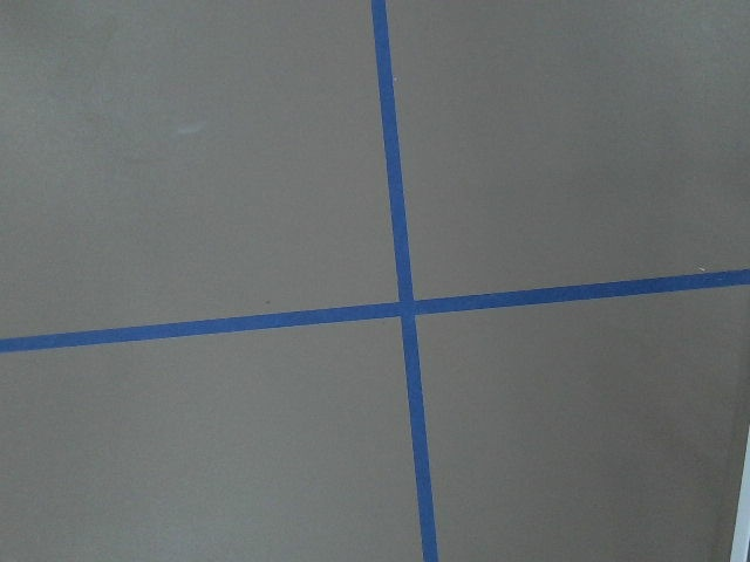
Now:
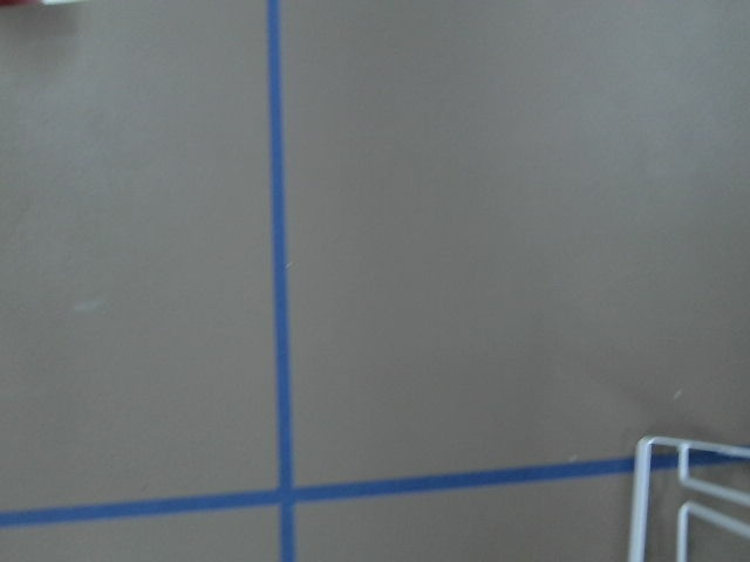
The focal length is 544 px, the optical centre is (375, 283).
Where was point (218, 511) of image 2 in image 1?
[341, 323]
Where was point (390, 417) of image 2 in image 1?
[512, 231]
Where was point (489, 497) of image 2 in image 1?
[613, 308]
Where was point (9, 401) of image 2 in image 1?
[129, 222]
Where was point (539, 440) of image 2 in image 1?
[668, 252]
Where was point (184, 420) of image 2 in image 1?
[302, 238]
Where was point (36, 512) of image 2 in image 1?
[167, 326]
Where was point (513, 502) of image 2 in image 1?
[638, 313]
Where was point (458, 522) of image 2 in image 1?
[581, 333]
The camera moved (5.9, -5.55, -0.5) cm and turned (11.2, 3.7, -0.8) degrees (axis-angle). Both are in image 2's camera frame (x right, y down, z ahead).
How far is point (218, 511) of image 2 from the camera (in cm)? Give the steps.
Match in image 1: (341, 323)
Lens distortion: small
Corrected for the turn = (341, 323) rotated by (-11.2, -3.7, 0.8) degrees = (302, 433)
Shift in x = 302 - 218 = 84 px
Pixels from centre = 302 - 375 = -73 px
Depth = (focal length * move right - pixels from centre * move ahead) / shift = (544 * 5.9 - (-73) * (-0.5)) / 84 = (3209.6 - 36.5) / 84 = 3173.1 / 84 = 37.8 cm
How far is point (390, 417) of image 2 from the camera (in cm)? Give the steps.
Match in image 1: (512, 231)
Lens distortion: small
Corrected for the turn = (512, 231) rotated by (-11.2, -3.7, 0.8) degrees = (475, 339)
Shift in x = 475 - 390 = 85 px
Pixels from centre = 475 - 375 = 100 px
Depth = (focal length * move right - pixels from centre * move ahead) / shift = (544 * 5.9 - 100 * (-0.5)) / 85 = (3209.6 - (-50)) / 85 = 3259.6 / 85 = 38.3 cm
